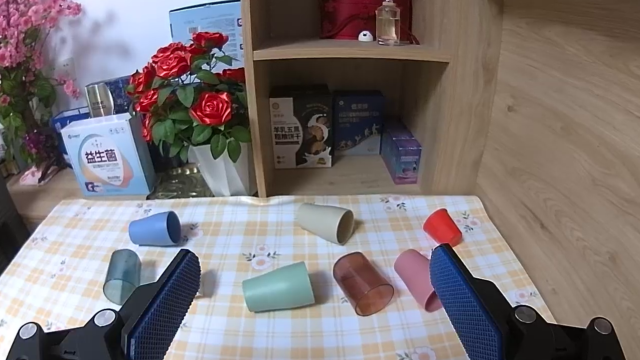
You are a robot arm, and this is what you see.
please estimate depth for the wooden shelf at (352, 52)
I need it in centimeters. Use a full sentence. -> The wooden shelf at (352, 52) lies at roughly 57.1 cm from the camera.
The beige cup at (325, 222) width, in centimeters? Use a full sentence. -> To grasp the beige cup at (325, 222), the gripper must open about 6.7 cm.
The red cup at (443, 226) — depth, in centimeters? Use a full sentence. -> From the viewpoint of this photo, the red cup at (443, 226) is 56.7 cm away.
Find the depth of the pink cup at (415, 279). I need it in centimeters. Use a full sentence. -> The distance from the camera to the pink cup at (415, 279) is 45.9 cm.
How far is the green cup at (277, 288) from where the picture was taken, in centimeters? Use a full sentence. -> The green cup at (277, 288) has a depth from the camera of 44.2 cm.
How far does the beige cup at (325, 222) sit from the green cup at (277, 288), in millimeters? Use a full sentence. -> The 3D distance between the green cup at (277, 288) and the beige cup at (325, 222) comes to 182 mm.
